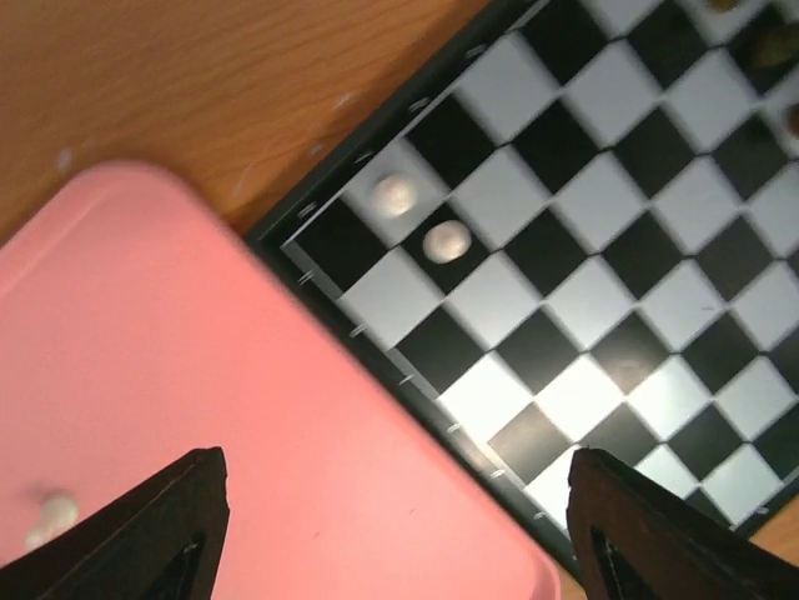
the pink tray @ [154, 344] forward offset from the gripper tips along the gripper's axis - 4.7 inches
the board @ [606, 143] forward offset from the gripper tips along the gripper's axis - 5.8 inches
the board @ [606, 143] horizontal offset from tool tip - right 3.5 inches
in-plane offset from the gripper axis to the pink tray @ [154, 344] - left 4.3 inches, down 1.5 inches
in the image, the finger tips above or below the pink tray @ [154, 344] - below
